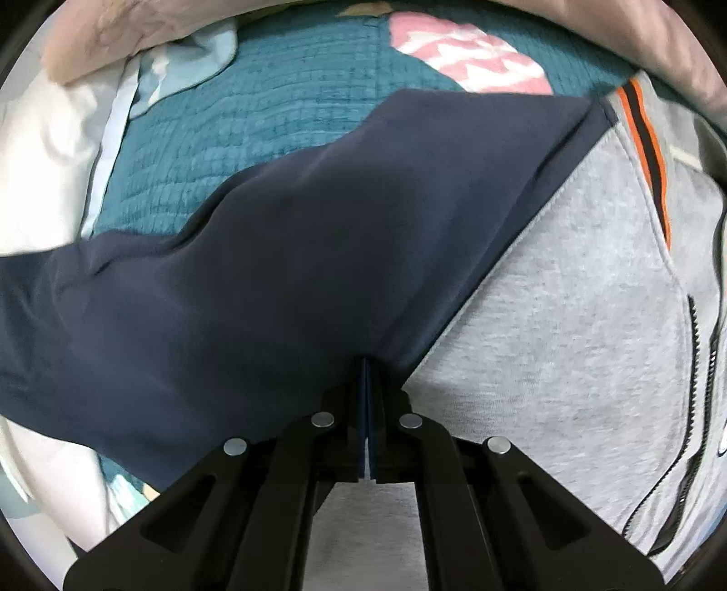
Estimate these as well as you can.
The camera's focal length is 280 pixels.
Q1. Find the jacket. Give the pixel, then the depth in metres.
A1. (273,273), 0.120m

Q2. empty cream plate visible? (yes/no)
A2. No.

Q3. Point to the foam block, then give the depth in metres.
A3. Can't see any foam block.

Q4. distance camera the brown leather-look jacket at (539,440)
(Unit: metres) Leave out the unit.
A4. Brown leather-look jacket not visible.

